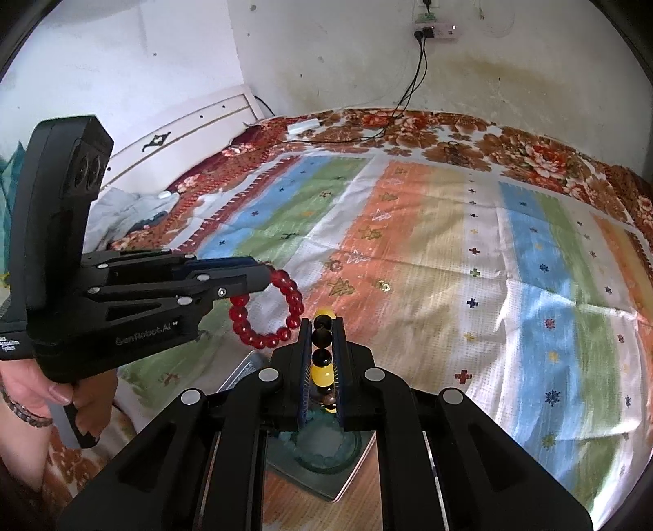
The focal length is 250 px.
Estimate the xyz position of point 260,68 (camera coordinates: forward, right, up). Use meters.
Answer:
(0.959, -0.337, 1.026)

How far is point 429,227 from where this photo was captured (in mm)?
432

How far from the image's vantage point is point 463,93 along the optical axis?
26.95 inches

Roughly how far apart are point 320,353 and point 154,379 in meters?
0.299

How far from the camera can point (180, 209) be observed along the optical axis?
0.642 m

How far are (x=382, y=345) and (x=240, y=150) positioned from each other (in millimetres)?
948

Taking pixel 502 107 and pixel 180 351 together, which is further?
pixel 502 107

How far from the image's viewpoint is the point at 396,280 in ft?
1.171

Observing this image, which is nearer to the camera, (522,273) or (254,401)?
(254,401)

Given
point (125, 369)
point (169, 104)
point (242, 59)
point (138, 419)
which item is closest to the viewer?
point (138, 419)

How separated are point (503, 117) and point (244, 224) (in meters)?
1.005

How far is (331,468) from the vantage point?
186mm

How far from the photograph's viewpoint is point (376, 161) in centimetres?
66.6

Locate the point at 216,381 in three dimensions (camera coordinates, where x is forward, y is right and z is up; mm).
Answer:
(267, -135, -141)

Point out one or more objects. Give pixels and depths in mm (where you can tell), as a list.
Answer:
- tray [240, 374]
- white headboard [184, 130]: 835 mm

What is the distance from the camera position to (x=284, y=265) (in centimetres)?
41.0

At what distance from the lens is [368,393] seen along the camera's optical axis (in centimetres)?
7.3

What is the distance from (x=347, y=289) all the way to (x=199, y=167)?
826 millimetres
